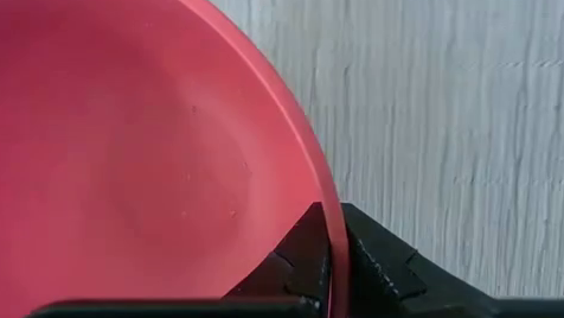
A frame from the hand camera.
1. depth from camera for point column 185, row 297
A. 0.049 m
B. 0.130 m
C. 0.030 m
D. 0.080 m
B
2. Depth of point column 59, row 49 from the viewer?
A. 0.056 m
B. 0.115 m
C. 0.028 m
B
3. nearer the camera? point column 443, row 101 or point column 366, row 261
A. point column 443, row 101
B. point column 366, row 261
B
4. What depth would a depth sensor at the camera report for point column 377, row 99?
A. 0.181 m
B. 0.301 m
A
